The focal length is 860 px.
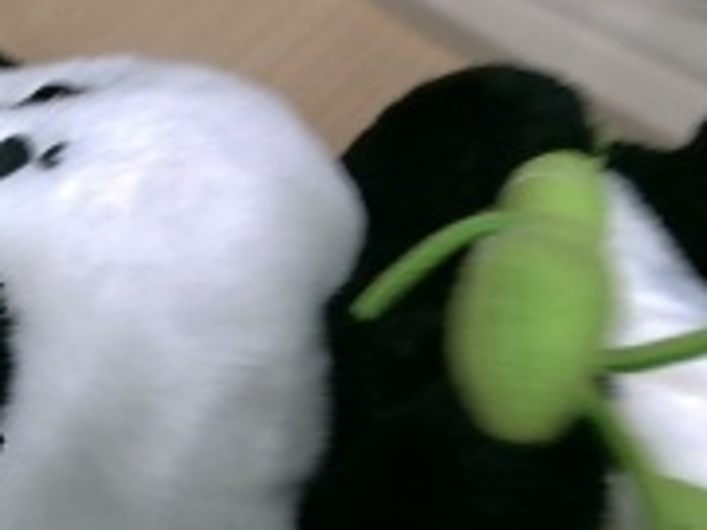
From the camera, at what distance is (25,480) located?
114 millimetres

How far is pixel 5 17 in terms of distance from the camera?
18.3cm

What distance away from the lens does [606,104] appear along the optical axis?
19.1cm

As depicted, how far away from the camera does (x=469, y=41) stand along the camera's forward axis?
0.595ft

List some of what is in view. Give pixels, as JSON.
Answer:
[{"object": "leafy sprig", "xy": [532, 316]}, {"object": "panda", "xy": [131, 386]}]

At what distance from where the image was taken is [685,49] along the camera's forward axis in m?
0.176
